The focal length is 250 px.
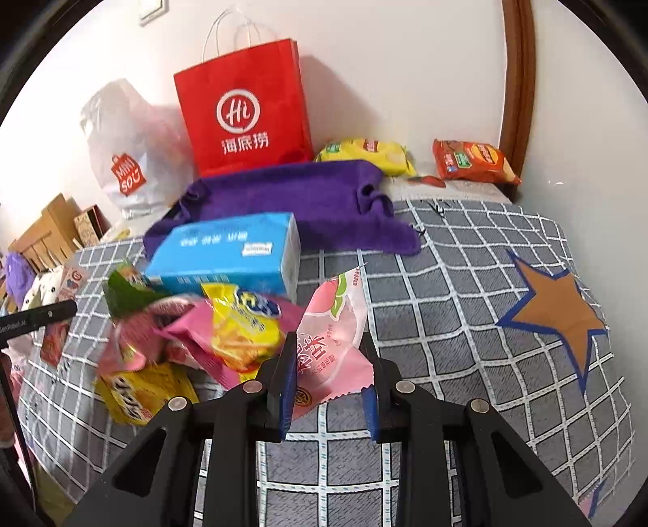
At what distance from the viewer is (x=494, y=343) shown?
17.9 cm

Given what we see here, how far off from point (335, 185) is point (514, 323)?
33.0 centimetres

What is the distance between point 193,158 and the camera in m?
0.439

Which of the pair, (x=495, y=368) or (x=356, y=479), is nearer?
(x=356, y=479)

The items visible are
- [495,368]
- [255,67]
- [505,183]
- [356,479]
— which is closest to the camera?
[356,479]

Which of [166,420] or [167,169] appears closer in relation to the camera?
[166,420]

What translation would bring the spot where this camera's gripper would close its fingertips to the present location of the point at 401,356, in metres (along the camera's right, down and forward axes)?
(0.057, 0.029, 0.058)

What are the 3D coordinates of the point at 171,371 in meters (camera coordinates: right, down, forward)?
(-0.134, 0.081, 0.169)

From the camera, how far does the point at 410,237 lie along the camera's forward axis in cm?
27.2

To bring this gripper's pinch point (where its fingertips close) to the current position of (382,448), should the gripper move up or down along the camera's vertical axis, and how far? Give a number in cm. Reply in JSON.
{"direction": "down", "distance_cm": 7.9}

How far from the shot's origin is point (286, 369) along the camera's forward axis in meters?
0.083

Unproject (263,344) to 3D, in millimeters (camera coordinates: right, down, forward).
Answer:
(-44, 46, 157)

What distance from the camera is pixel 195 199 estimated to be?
0.387m

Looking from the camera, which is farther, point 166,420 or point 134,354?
point 134,354

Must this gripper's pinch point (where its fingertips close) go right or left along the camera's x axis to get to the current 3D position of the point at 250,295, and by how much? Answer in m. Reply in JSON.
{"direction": "left", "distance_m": 0.059}

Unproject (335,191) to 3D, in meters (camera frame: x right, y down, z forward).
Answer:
(0.009, -0.132, 0.380)

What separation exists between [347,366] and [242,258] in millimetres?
146

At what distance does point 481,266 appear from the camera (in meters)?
0.249

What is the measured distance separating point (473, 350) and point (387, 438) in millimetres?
156

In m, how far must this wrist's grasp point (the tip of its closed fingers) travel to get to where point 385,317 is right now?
0.099

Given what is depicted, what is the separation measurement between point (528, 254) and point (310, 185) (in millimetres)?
360

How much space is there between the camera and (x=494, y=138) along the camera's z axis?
44.3cm

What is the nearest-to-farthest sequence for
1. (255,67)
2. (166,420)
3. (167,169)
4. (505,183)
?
1. (166,420)
2. (255,67)
3. (167,169)
4. (505,183)

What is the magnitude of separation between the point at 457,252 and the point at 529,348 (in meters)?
0.140

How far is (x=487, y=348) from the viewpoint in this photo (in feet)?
0.578

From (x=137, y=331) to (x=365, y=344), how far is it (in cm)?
18.9

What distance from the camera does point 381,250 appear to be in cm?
27.9
